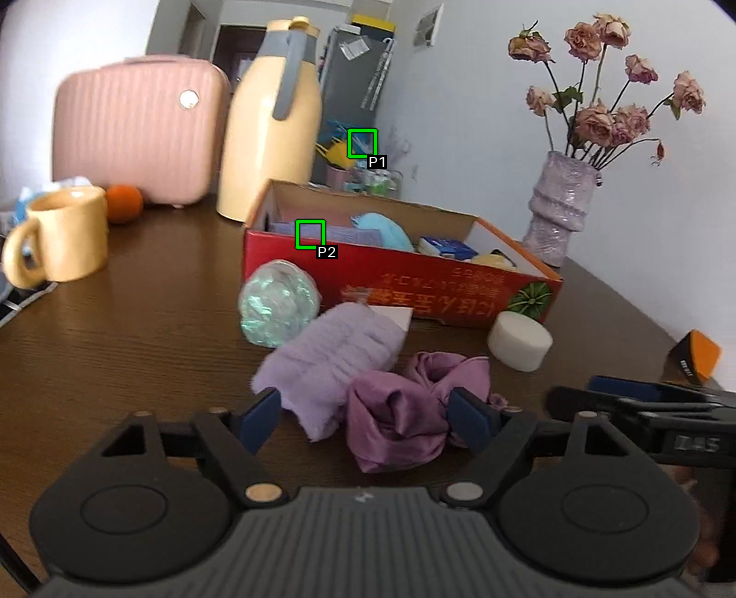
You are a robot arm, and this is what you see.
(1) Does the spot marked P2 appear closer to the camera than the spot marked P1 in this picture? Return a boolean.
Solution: True
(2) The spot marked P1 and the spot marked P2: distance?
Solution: 233.3 cm.
